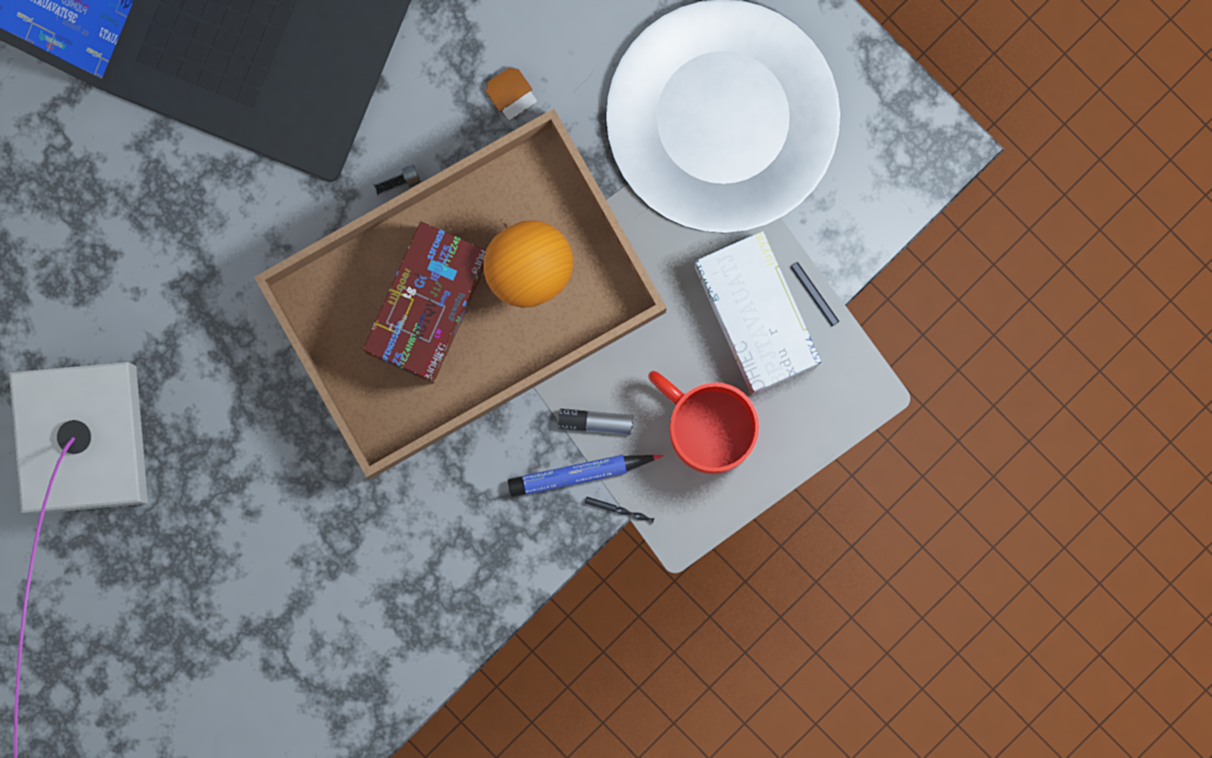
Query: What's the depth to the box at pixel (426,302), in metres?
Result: 4.2 m
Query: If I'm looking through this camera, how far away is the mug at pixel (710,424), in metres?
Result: 4.3 m
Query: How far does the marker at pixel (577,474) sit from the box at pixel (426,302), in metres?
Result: 0.2 m
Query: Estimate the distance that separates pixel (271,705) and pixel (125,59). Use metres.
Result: 0.6 m
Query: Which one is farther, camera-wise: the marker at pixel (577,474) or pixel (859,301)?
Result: pixel (859,301)
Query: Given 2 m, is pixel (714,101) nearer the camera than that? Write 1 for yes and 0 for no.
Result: 0
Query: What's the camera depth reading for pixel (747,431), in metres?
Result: 4.3 m
